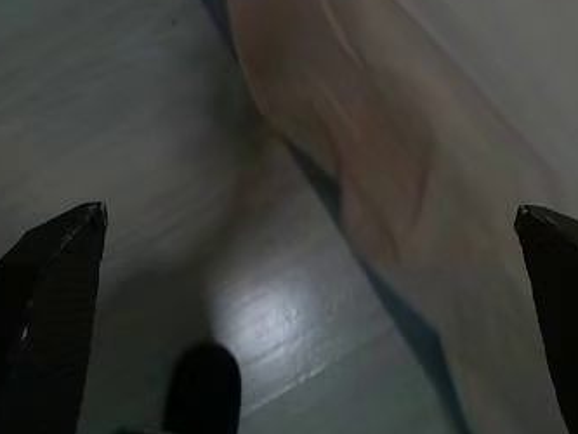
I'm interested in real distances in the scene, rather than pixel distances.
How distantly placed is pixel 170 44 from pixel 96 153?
5.01 inches

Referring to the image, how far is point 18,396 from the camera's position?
0.07 meters

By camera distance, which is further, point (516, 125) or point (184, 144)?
point (184, 144)

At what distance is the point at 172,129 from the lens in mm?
660

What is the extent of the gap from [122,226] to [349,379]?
0.25m

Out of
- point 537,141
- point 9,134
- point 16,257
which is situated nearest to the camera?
point 16,257

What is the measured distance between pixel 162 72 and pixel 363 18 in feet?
1.43

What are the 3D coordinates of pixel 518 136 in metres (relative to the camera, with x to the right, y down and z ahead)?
(0.074, -0.027, 0.231)

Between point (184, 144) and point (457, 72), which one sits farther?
point (184, 144)

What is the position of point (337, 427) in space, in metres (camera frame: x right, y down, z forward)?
(0.044, 0.191, 0.677)

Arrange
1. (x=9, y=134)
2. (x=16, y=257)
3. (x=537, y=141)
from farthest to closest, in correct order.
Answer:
1. (x=9, y=134)
2. (x=537, y=141)
3. (x=16, y=257)

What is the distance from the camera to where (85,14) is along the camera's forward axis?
0.66m

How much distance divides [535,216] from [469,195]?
0.14 m

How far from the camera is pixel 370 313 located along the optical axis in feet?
2.21

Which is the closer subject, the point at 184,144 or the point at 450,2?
the point at 450,2

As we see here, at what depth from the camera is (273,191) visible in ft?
2.18

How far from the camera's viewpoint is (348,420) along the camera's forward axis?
0.68 meters

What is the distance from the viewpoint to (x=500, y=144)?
0.766 ft

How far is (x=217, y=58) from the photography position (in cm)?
66.4

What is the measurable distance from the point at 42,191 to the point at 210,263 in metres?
0.17

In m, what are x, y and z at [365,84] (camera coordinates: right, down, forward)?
(0.030, -0.052, 0.270)

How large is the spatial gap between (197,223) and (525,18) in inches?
18.45

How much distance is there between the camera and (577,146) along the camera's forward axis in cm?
22.7
